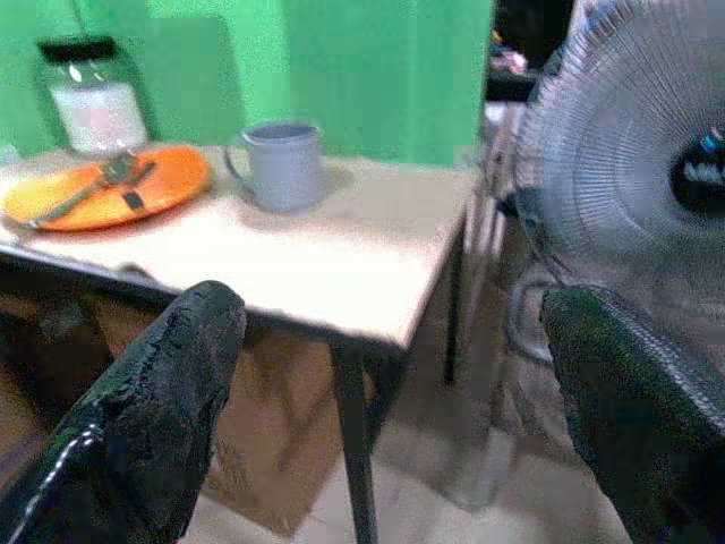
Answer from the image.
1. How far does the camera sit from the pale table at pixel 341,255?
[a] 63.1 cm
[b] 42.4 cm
[b] 42.4 cm
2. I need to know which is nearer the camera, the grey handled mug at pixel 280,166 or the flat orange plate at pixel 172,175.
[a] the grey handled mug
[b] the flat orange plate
[a] the grey handled mug
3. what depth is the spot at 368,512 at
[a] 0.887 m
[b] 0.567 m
[b] 0.567 m
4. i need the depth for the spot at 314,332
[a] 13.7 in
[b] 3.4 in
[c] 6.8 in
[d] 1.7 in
[a] 13.7 in
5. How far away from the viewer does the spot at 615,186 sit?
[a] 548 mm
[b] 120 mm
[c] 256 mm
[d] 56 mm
[a] 548 mm
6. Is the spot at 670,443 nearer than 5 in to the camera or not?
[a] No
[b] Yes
[b] Yes
